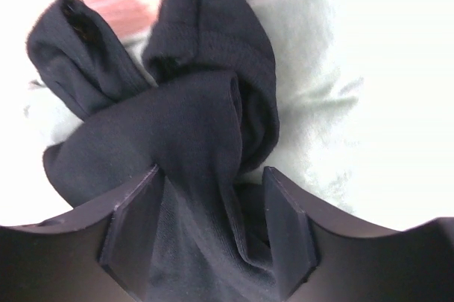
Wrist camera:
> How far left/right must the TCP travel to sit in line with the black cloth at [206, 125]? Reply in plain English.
Best guess: 2 mm left.
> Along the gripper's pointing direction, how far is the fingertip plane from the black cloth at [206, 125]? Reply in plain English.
7 mm ahead.
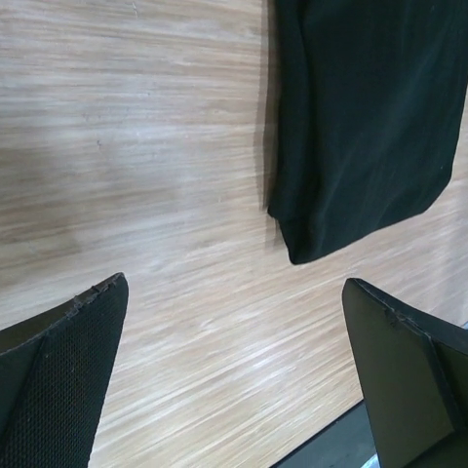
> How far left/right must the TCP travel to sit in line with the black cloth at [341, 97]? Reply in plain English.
Best guess: 56 mm right.
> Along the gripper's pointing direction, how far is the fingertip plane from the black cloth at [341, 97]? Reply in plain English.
108 mm ahead.
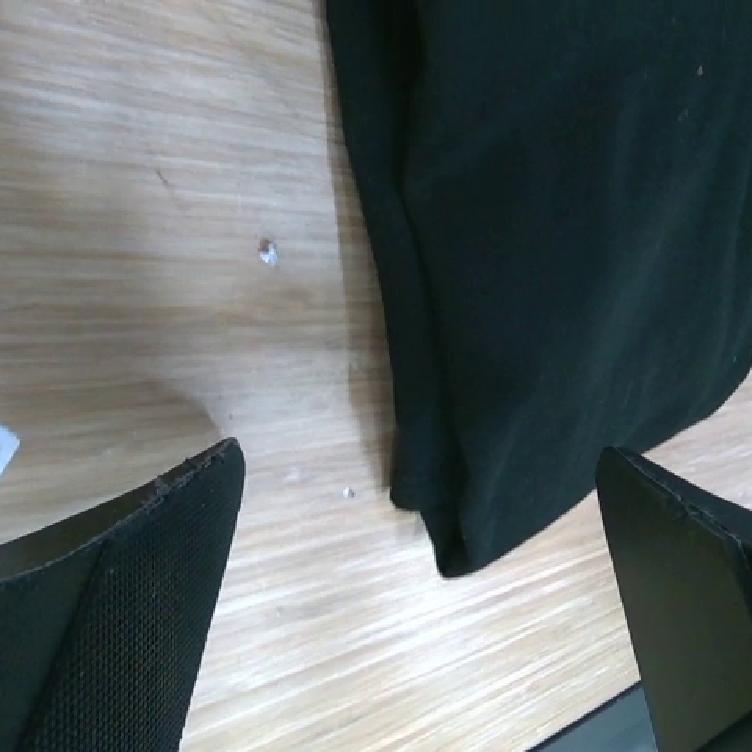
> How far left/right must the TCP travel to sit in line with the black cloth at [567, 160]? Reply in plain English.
Best guess: 40 mm right.
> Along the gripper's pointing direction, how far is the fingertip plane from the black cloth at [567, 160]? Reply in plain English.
76 mm ahead.
